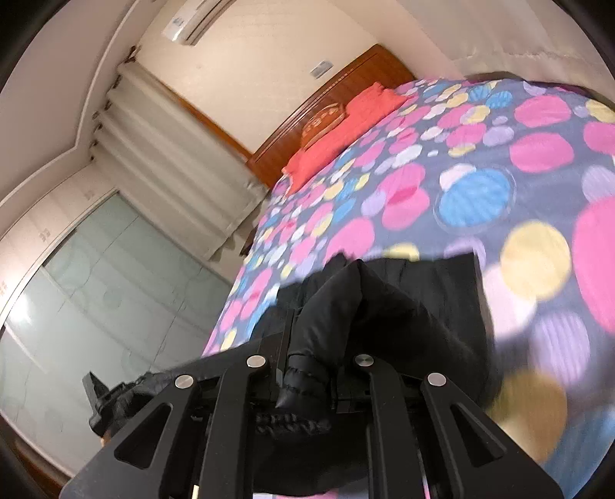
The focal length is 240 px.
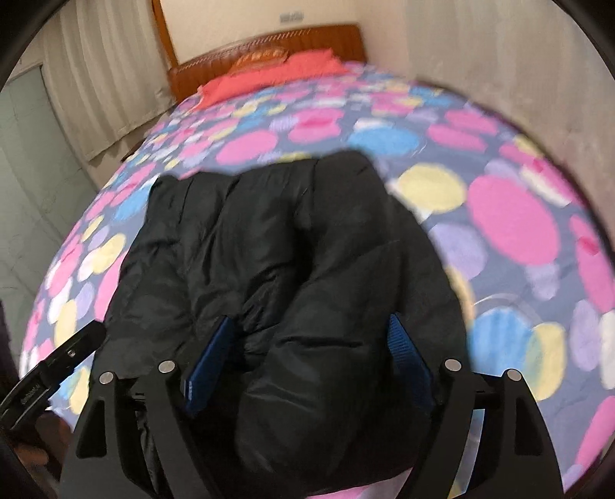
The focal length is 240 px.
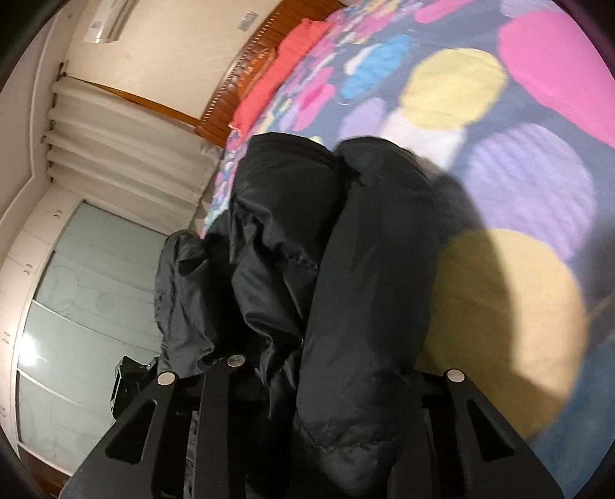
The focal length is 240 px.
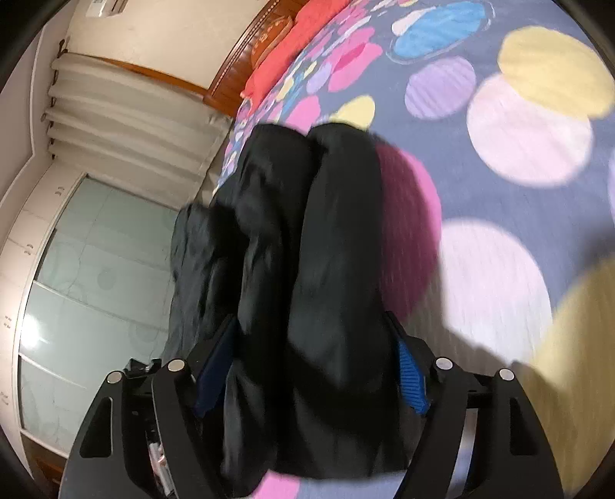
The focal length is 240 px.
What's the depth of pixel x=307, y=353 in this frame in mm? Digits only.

104

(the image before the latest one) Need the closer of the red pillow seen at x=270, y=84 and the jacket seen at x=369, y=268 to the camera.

jacket

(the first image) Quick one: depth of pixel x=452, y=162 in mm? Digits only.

408

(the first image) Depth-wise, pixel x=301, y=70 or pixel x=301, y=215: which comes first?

pixel x=301, y=215

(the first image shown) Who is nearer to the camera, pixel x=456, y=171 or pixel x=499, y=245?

pixel x=499, y=245

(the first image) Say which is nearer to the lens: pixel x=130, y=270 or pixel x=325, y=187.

pixel x=325, y=187

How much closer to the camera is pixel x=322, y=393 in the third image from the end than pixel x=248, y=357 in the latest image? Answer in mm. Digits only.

25

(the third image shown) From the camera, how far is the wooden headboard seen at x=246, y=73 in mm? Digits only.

1010

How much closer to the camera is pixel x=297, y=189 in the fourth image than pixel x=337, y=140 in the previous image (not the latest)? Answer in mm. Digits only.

98

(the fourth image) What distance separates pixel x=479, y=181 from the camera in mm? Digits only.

101

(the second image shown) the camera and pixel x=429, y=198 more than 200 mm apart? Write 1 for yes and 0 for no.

1

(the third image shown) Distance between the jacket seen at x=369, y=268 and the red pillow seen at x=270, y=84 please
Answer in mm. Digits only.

1310

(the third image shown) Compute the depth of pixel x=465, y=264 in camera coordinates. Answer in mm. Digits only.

94

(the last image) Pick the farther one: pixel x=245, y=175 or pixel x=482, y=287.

pixel x=245, y=175

